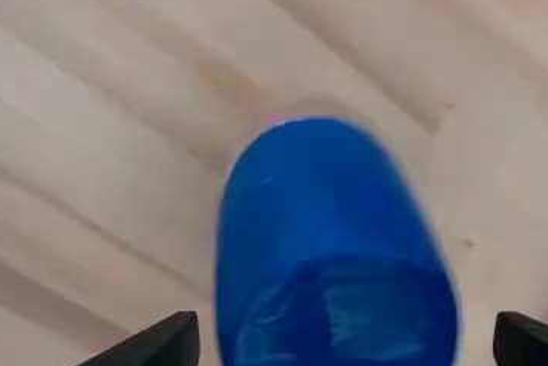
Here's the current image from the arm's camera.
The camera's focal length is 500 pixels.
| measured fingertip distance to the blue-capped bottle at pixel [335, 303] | 3.0cm |
